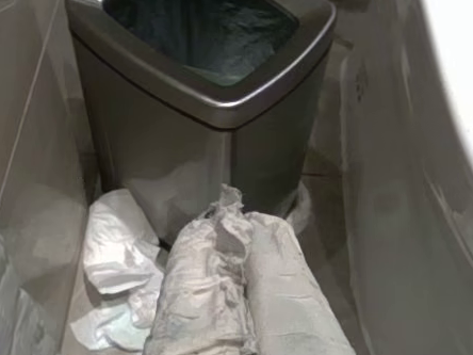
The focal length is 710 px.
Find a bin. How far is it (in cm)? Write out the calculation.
Pixel: (202, 29)
Edge pixels: (84, 99), (328, 48)
Apparent size = sqrt((328 - 84)^2 + (99 - 48)^2) = 249 px
Real size ≈ 24.1 cm
Depth = focal length * real size / apparent size = 710 * 24.1 / 249 = 68.7 cm
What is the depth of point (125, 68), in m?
0.62
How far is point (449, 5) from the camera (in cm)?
45.0
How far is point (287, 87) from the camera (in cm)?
62.8
